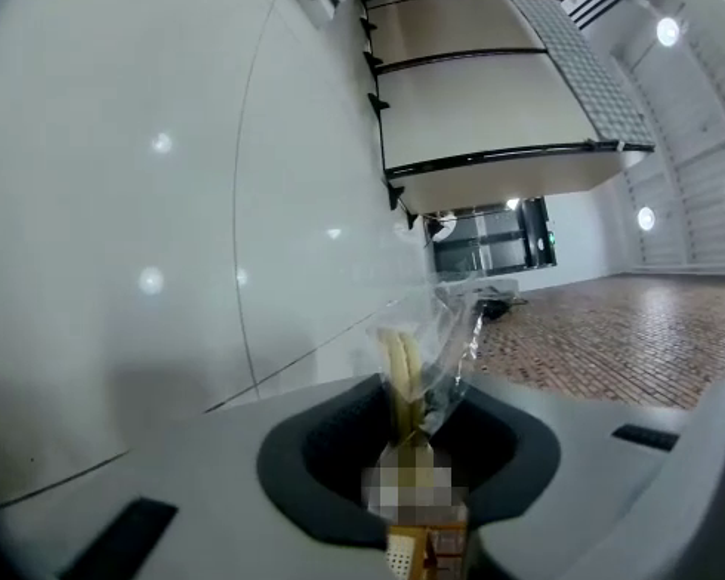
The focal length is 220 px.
Give the 3D distance separating point [560, 299] and point [489, 130].
[A] 3725 mm
[B] 5459 mm
[A]

Give the 3D distance separating point [329, 233] and point [491, 355].
[A] 5403 mm
[B] 8790 mm
[C] 3321 mm
[D] 2041 mm
[D]

Give the 3D distance separating point [249, 80] and point [391, 120].
[A] 1092 mm
[B] 688 mm
[A]

Estimate how far from the lens point [489, 130] is.
[A] 486 mm
[B] 888 mm
[B]

Can you tell how far point [560, 299] is from the camera?
[A] 1888 mm
[B] 3064 mm
[C] 1164 mm
[D] 4973 mm
[B]

point [249, 80] further than 120 mm from cam
[A] No
[B] Yes
[B]

Point [391, 120] or point [542, 139], farther from camera?
[A] point [391, 120]
[B] point [542, 139]
[A]

For my depth test, please say which of point [329, 233] and point [491, 355] is the farther object.
[A] point [491, 355]
[B] point [329, 233]
[A]

